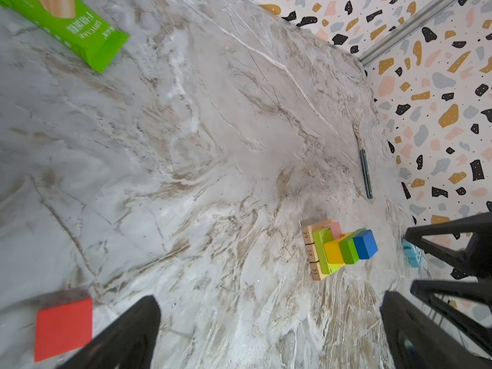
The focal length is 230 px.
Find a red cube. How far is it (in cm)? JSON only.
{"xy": [62, 329], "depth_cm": 16.0}
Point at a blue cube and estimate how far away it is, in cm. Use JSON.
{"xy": [365, 244], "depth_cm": 30.6}
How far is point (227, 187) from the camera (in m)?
0.294
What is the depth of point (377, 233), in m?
0.515
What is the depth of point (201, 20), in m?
0.340
